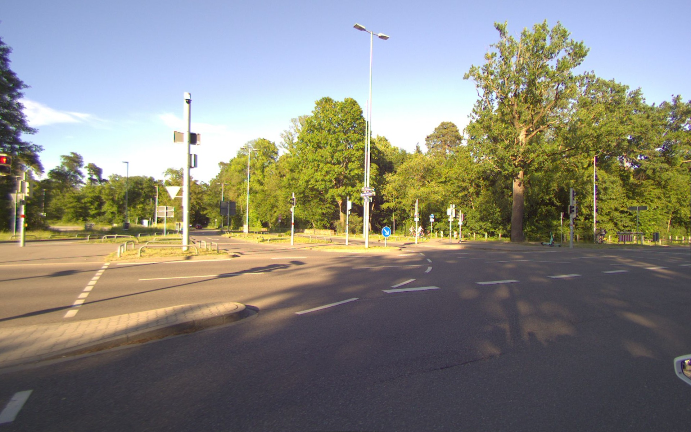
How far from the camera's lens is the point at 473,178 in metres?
55.1

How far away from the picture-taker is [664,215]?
52.5 meters

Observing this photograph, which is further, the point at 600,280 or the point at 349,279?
the point at 600,280

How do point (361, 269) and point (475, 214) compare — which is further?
point (475, 214)

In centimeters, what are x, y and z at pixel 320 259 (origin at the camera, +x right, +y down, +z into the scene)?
(-97, 136, 1224)

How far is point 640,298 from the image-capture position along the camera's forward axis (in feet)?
22.8

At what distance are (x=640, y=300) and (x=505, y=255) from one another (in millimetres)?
8218

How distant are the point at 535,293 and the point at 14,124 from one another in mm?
42273

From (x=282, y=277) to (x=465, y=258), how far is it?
8095 mm

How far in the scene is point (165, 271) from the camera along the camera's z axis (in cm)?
896

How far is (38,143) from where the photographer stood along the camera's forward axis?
3100cm

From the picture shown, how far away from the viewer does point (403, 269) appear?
995 cm

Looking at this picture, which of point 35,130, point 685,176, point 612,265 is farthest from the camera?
point 685,176

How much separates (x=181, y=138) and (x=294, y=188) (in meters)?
46.1

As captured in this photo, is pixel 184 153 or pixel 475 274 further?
pixel 184 153

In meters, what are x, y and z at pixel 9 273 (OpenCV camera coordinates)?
(-7.78, 1.22, 8.14)

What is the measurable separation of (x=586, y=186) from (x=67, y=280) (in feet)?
142

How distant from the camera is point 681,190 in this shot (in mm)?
50632

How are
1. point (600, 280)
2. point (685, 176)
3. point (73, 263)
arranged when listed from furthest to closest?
point (685, 176) > point (73, 263) > point (600, 280)

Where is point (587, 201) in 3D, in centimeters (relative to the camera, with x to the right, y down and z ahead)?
(2974, -209, 4395)

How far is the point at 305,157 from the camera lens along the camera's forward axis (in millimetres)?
58851

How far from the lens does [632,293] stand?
761 centimetres

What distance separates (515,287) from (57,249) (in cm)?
1644
